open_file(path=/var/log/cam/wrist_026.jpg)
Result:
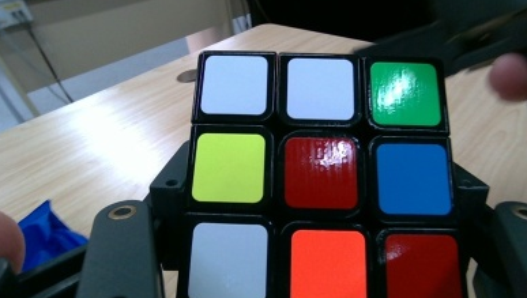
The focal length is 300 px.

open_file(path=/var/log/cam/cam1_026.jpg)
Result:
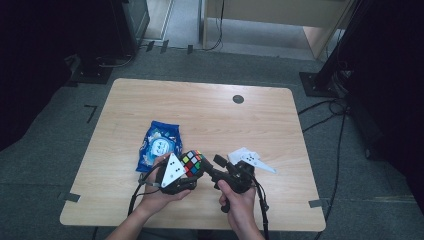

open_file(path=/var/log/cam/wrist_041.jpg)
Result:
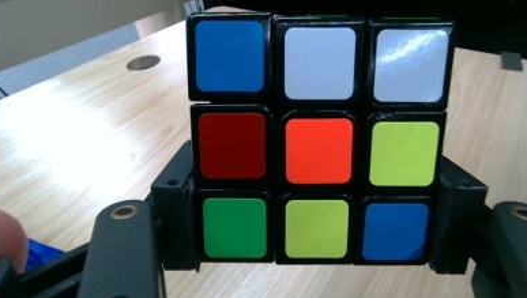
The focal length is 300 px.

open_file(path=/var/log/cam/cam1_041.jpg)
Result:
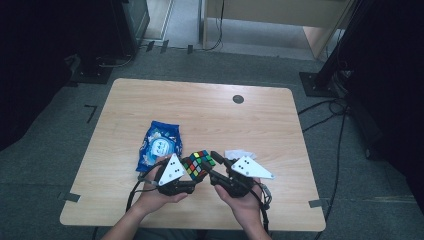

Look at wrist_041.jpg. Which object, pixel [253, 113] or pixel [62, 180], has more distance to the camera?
Pixel [62, 180].
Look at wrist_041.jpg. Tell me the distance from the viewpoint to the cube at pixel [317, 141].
Approx. 0.071 m.
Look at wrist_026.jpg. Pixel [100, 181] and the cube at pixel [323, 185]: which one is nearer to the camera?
The cube at pixel [323, 185].
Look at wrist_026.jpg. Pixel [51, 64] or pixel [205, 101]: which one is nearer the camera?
Pixel [205, 101].
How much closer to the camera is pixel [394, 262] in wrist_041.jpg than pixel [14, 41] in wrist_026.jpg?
1.148 m.
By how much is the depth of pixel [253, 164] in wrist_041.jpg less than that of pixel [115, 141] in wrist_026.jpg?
0.270 m.
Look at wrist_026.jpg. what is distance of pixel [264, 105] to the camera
Approx. 0.077 m.
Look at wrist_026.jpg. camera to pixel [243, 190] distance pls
Approx. 0.073 m.
